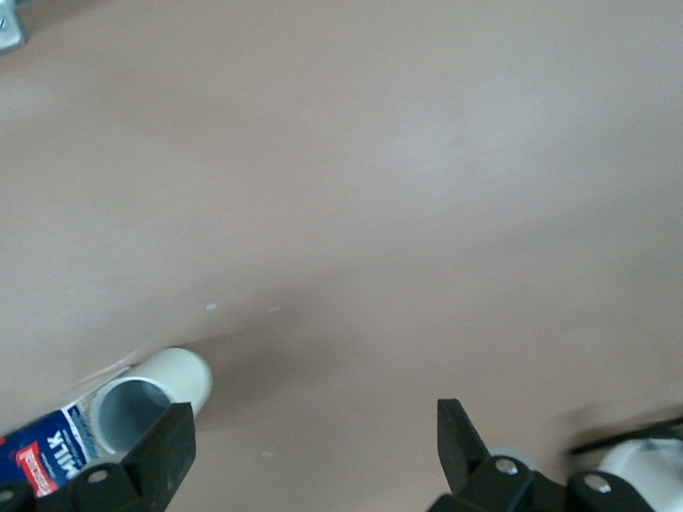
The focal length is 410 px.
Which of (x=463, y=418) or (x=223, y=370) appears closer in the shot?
(x=463, y=418)

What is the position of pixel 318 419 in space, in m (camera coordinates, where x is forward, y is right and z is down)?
(0.479, -0.030, 0.188)

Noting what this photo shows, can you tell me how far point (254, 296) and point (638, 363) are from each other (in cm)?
45.1

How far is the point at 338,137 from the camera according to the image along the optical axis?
17.54 inches

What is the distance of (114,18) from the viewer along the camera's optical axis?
0.429 meters

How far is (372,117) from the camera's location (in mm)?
444

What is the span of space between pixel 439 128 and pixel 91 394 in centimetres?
48.8

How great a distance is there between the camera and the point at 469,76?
1.444ft

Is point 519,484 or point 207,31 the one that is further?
point 207,31

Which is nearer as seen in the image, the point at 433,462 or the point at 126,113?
the point at 126,113

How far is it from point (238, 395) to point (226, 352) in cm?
5.2

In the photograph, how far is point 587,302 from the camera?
46.8cm

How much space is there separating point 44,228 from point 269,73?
0.300 meters

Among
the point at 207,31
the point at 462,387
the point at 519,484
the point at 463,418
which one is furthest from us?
the point at 462,387

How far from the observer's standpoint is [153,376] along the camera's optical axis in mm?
379

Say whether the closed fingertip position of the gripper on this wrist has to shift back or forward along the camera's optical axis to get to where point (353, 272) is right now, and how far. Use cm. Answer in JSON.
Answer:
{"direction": "forward", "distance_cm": 29.8}

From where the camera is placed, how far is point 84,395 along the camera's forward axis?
464 mm

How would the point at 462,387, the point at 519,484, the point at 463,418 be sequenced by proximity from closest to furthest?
1. the point at 519,484
2. the point at 463,418
3. the point at 462,387

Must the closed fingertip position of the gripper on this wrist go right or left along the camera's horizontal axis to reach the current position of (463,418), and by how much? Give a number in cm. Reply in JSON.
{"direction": "right", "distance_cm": 4.9}

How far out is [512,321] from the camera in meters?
0.469

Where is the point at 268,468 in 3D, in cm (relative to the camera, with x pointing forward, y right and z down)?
(48.4, -8.9, 24.9)

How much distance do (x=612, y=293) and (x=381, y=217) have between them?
278mm

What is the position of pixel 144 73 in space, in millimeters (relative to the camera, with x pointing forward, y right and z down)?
(435, -212, -196)

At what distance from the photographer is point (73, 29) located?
42.9cm

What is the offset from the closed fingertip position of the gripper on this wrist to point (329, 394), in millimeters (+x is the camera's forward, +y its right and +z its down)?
(312, -6, 98)

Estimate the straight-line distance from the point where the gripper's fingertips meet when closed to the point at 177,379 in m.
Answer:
0.290

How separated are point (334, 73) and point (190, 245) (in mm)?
244
